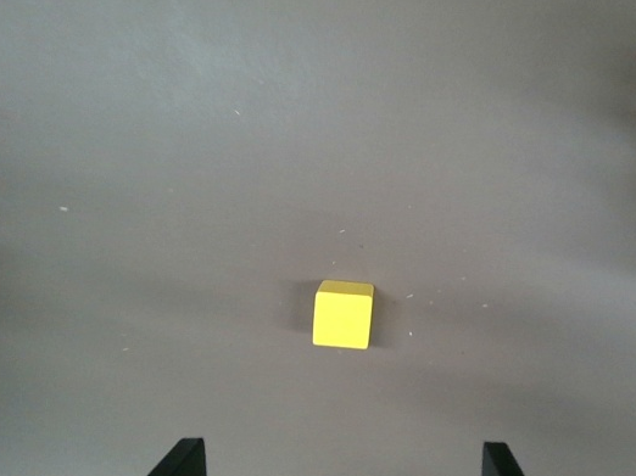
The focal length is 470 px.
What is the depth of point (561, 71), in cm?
40.8
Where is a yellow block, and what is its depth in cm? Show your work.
Pixel: (342, 303)
Edge pixels: (340, 346), (345, 281)
Apparent span = √((345 − 340)² + (346 − 281)²) = 65 px
Actual span ≈ 6.0 cm
Depth = focal length × actual span / apparent span = 470 × 6.0 / 65 = 43.4 cm
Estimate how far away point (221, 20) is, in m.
0.403
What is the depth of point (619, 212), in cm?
43.5
